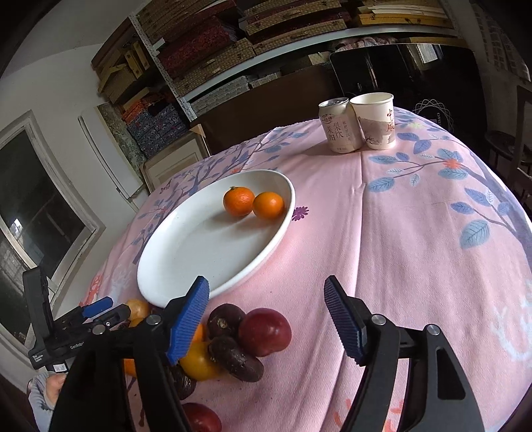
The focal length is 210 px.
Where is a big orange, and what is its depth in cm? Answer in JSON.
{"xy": [239, 198], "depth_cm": 27.5}
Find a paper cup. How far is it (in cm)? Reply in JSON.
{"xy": [374, 108], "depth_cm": 23.0}
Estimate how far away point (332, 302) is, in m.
0.100
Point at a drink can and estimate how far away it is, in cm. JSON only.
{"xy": [338, 119], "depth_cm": 28.0}
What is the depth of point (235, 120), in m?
1.090
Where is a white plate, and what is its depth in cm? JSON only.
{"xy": [198, 239], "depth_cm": 30.8}
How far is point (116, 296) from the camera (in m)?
0.311
